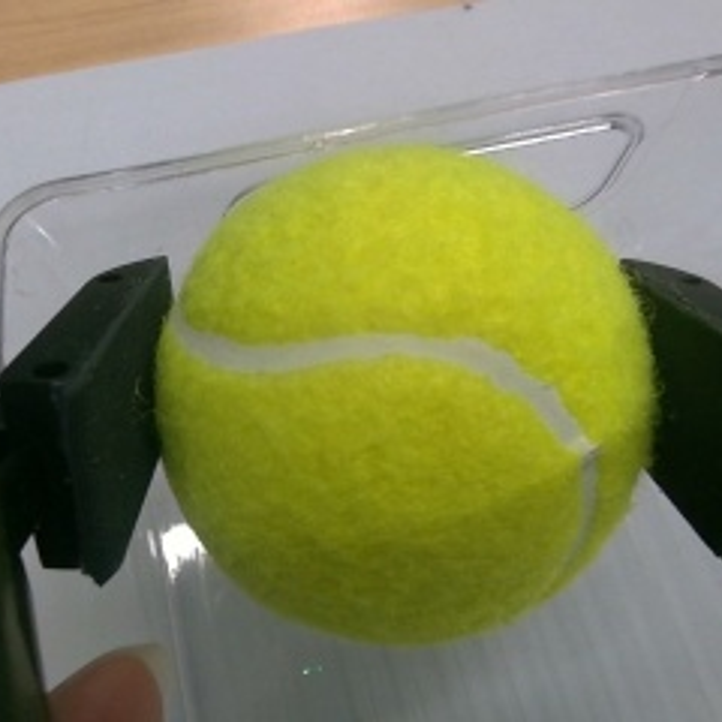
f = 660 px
Prompt: Before I do anything, I need to know how wide the yellow tennis ball at column 404, row 395 is.
Options: 0.046 m | 0.069 m
Response: 0.069 m

Prompt: Let me know the depth of the yellow tennis ball at column 404, row 395.
Options: 0.075 m | 0.145 m
Response: 0.075 m

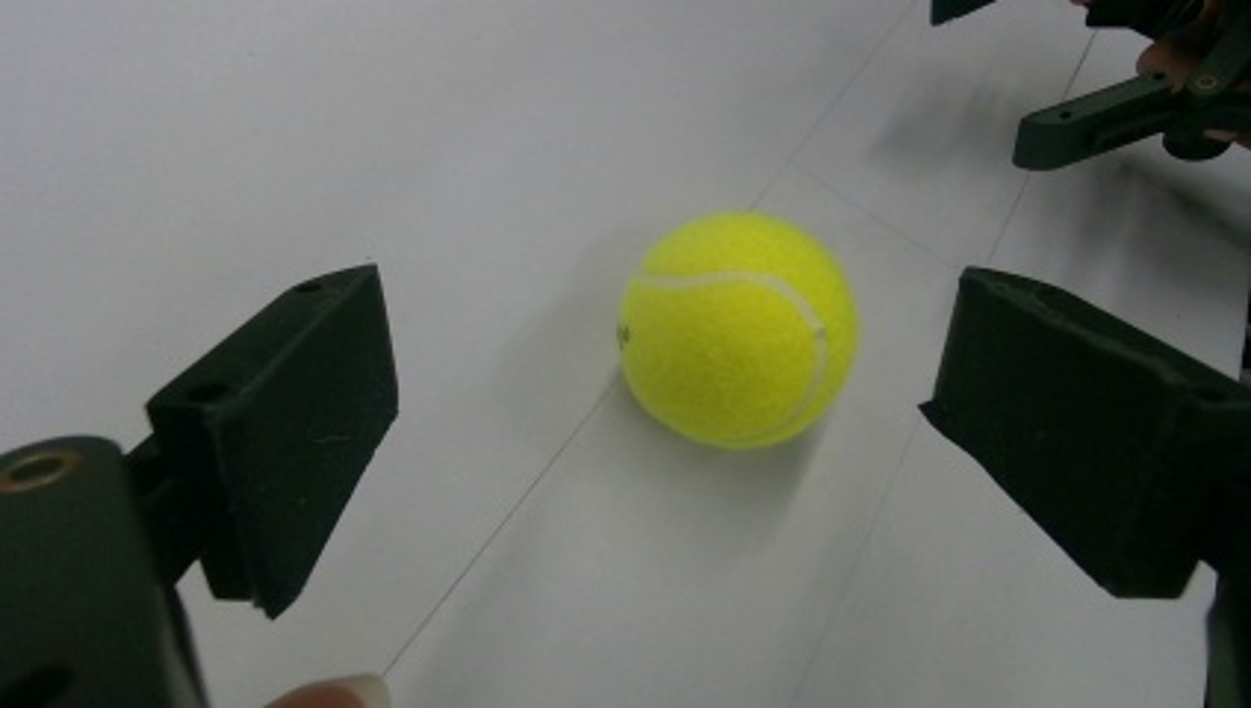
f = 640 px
Prompt: Before I do anything, I need to know how wide the yellow-green tennis ball at column 739, row 325 is.
Options: 0.062 m | 0.132 m | 0.284 m | 0.611 m
Response: 0.062 m

Prompt: Let me know the depth of the yellow-green tennis ball at column 739, row 325.
Options: 0.254 m | 0.092 m | 0.055 m | 0.153 m
Response: 0.153 m

